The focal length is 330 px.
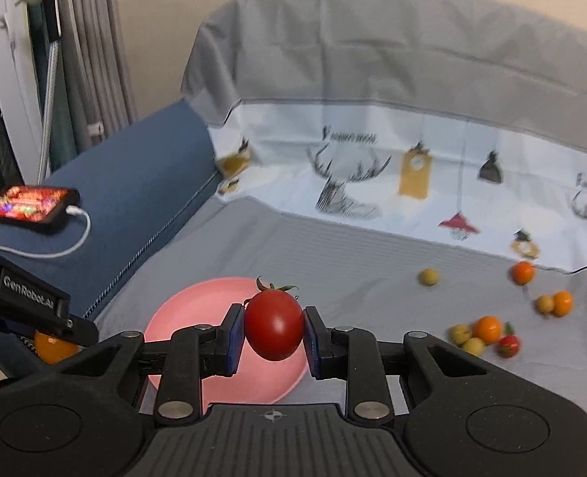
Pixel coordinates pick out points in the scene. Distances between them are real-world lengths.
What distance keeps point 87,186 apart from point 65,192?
0.055 meters

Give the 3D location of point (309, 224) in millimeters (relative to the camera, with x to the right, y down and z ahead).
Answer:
(28, -26, 592)

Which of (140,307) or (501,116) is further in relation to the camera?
(501,116)

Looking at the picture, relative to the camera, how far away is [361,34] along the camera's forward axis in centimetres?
57.3

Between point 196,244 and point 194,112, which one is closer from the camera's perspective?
point 196,244

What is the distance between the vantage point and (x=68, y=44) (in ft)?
1.942

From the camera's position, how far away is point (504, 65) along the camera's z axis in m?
0.521

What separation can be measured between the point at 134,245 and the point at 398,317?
1.281 ft

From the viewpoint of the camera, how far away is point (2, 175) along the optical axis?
1391mm

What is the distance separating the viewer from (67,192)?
13.98 inches

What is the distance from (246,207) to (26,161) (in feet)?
2.934

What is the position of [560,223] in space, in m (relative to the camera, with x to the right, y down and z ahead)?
(0.567, -0.030, 0.536)

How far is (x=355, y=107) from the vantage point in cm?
63.9

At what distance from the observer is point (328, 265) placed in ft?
1.666

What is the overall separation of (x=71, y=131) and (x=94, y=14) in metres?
0.380

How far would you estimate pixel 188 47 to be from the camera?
2.784 feet
